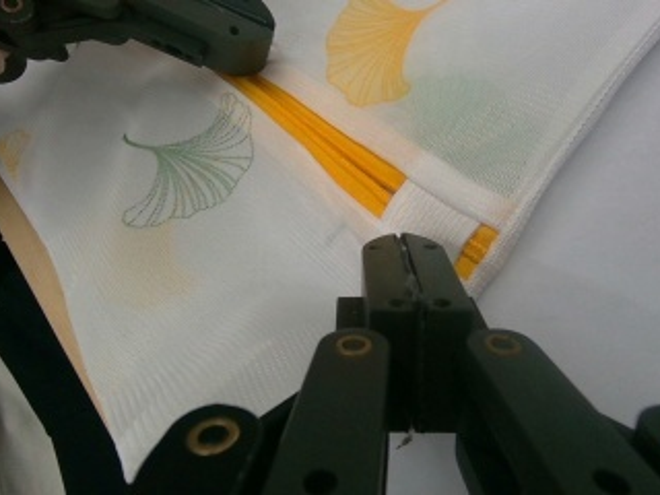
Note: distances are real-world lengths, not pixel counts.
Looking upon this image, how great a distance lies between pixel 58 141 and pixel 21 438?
0.196 m

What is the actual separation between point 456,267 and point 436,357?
27 millimetres

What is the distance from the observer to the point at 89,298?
0.541 feet

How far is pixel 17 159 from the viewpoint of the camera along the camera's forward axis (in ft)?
0.729

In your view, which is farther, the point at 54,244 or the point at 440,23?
the point at 54,244

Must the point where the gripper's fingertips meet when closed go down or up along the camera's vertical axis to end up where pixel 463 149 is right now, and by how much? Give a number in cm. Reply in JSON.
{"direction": "up", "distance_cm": 3.1}

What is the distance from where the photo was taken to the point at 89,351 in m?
0.149

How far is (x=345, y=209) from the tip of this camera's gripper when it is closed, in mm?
23

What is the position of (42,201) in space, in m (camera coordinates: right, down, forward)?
(-0.123, -0.020, 0.202)

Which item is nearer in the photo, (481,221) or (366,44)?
(481,221)

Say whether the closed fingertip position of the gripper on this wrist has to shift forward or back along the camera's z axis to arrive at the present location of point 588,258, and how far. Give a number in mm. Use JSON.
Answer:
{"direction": "back", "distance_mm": 22}

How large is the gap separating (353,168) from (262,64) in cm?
5.5

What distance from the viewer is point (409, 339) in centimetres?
7.3

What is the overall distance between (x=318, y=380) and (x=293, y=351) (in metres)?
0.040

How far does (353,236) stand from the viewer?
0.340ft

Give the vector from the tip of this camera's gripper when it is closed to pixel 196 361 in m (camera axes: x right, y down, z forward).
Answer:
(-0.049, 0.022, 0.001)

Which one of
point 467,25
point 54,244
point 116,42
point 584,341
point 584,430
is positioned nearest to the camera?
point 584,430

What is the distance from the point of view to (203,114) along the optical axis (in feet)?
0.528

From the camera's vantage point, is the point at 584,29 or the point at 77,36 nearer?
the point at 584,29

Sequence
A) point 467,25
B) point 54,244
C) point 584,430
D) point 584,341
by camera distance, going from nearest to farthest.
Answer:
1. point 584,430
2. point 584,341
3. point 467,25
4. point 54,244

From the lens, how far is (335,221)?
4.81 inches

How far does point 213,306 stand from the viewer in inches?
4.87

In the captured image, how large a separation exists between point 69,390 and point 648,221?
1.015 ft

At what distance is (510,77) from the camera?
10.9cm

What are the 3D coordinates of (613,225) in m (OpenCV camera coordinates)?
(0.059, -0.005, 0.089)

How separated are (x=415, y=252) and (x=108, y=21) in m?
0.114

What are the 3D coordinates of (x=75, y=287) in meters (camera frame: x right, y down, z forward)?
(-0.094, 0.015, 0.172)
